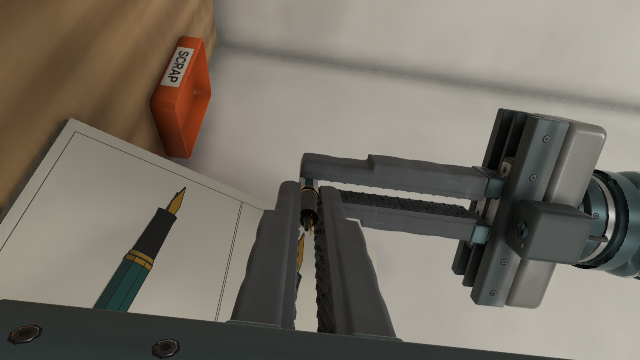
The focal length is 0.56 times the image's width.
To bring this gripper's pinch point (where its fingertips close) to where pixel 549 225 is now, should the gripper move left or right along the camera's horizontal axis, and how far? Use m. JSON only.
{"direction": "right", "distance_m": 0.137}

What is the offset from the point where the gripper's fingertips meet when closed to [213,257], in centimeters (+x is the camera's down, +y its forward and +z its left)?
(4.6, 7.0, 7.4)

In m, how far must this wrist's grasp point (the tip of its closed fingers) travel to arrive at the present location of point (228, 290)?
0.113

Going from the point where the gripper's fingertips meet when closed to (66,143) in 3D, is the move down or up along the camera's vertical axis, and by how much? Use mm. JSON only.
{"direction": "up", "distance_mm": 38}

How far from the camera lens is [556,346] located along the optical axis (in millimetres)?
434

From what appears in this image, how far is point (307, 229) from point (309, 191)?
0.128 feet

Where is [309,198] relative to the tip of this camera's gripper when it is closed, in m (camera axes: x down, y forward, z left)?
(-0.003, -0.007, -0.001)

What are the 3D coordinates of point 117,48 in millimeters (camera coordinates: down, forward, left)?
(-115, 320, 177)

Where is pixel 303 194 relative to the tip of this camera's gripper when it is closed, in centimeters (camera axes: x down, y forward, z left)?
(-0.5, -0.1, 0.2)

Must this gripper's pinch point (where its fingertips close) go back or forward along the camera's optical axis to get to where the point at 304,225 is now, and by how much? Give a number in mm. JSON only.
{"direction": "back", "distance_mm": 30}

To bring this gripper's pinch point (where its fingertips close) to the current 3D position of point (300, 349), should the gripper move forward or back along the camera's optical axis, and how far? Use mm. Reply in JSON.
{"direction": "back", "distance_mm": 137}

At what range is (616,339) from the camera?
0.449 meters

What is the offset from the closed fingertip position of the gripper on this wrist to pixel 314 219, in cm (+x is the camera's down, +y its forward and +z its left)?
(0.7, -1.9, -0.4)

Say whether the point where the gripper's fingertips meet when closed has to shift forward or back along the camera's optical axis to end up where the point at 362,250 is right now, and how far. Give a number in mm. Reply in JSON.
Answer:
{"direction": "back", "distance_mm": 71}

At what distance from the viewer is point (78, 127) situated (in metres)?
0.259

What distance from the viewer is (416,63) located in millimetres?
690

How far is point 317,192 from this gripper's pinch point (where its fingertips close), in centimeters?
1.2

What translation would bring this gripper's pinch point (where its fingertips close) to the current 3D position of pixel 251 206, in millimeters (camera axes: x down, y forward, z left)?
(10, 113, 53)
